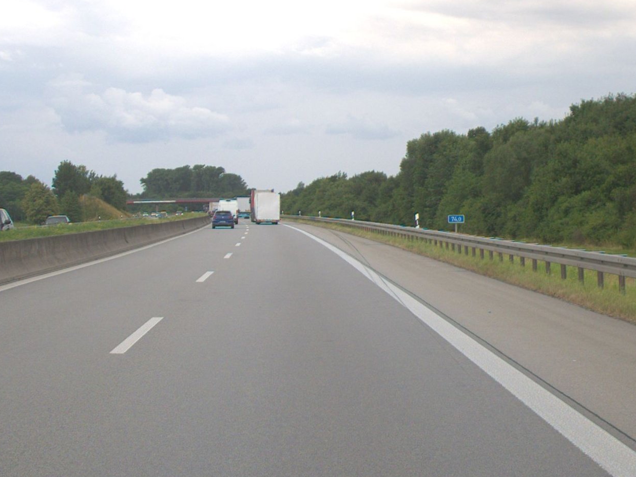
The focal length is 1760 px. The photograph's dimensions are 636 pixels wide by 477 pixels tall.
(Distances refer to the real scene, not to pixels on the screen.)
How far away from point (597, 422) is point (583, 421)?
97mm

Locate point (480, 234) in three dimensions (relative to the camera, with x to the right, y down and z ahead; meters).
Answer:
(4.85, -0.12, 52.61)

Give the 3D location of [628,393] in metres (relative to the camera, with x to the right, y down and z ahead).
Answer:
(2.57, 1.28, 14.61)

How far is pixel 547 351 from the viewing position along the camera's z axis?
61.2 ft

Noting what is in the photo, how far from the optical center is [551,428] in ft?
40.2

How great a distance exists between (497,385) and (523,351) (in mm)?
3699

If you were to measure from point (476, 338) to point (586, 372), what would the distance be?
4414 millimetres

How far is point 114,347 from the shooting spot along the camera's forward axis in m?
19.3

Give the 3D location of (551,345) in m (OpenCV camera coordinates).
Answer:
(2.59, 1.18, 19.60)

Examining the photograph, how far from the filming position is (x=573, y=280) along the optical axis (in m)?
33.1

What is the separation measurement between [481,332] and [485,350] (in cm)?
265

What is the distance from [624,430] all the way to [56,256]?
31407 millimetres

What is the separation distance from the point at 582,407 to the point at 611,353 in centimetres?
514

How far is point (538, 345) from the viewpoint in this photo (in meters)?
19.5

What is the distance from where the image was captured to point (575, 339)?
20454mm

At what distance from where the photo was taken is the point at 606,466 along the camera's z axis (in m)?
10.4

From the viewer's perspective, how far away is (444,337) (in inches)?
811

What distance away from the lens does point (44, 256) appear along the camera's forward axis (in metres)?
40.5
